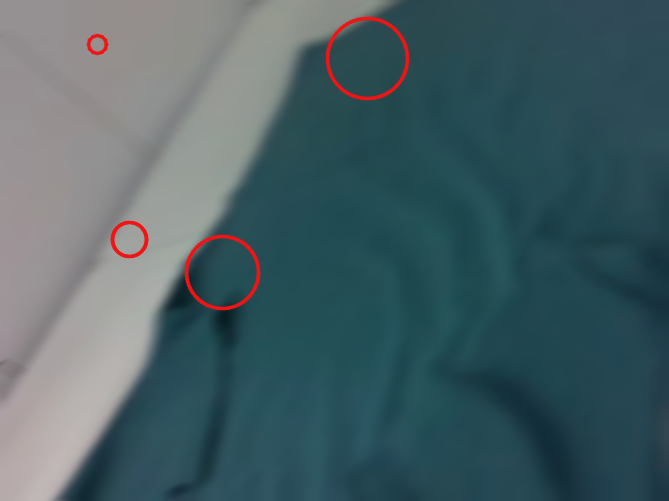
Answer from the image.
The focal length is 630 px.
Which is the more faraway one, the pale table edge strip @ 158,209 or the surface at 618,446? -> pale table edge strip @ 158,209
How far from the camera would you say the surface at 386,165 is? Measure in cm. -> 51.5
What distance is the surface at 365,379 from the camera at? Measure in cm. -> 37.8
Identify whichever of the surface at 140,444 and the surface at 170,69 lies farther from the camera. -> surface at 170,69
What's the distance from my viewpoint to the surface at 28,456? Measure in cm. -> 65.6
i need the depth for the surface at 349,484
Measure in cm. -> 33.6
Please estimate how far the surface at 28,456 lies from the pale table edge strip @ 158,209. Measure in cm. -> 34.4
